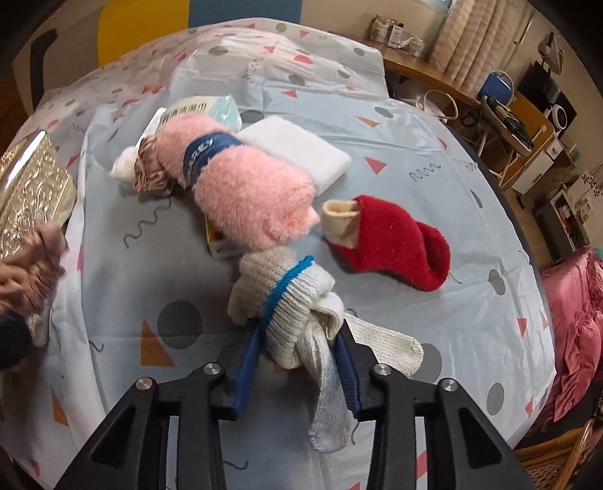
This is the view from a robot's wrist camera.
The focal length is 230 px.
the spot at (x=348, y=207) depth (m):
0.144
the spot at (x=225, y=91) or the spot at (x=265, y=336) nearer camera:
spot at (x=265, y=336)
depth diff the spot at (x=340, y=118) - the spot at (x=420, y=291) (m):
0.090
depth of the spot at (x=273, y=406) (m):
0.115
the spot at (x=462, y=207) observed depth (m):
0.214
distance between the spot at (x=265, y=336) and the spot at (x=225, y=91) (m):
0.304
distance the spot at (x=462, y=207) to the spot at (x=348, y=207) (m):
0.178
